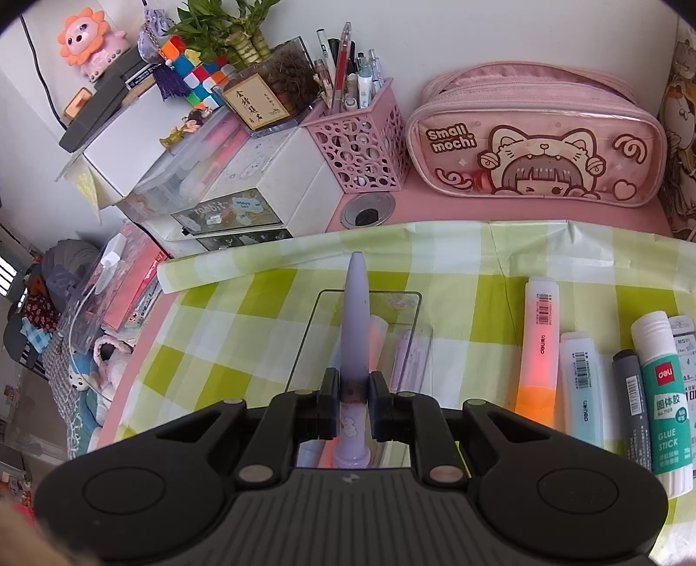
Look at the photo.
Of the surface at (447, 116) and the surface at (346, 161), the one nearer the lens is the surface at (447, 116).
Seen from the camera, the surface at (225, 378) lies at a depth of 28 centimetres.
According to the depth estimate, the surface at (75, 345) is 43 centimetres from the camera.
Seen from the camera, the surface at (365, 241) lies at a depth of 26 centimetres.
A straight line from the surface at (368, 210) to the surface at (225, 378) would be 21 centimetres long.
